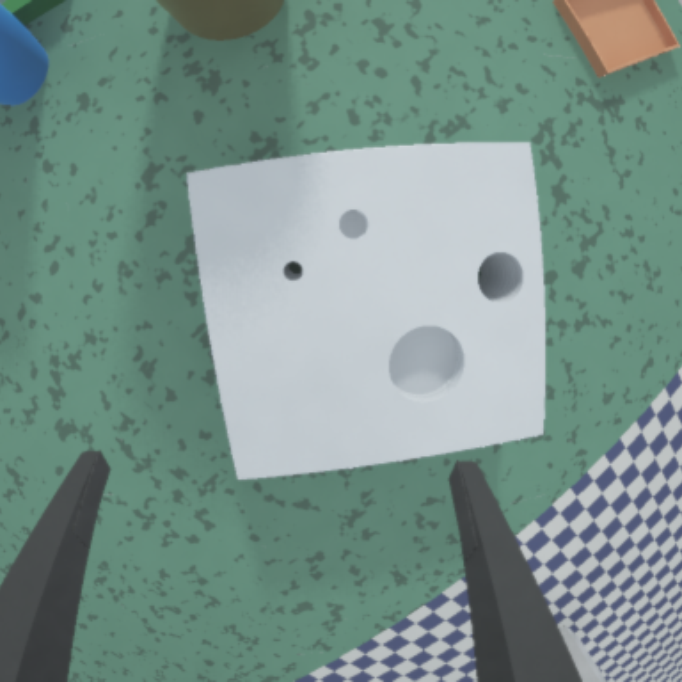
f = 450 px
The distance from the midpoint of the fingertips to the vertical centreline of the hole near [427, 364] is 5.8 centimetres.
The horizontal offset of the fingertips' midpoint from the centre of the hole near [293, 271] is 5.5 centimetres.
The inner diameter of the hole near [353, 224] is 1.1 centimetres.
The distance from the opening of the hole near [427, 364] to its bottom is 0.9 centimetres.
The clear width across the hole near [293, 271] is 0.7 centimetres.
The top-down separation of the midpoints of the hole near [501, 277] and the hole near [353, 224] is 5.9 centimetres.
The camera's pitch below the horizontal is 77°.
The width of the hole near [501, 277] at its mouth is 2.0 centimetres.
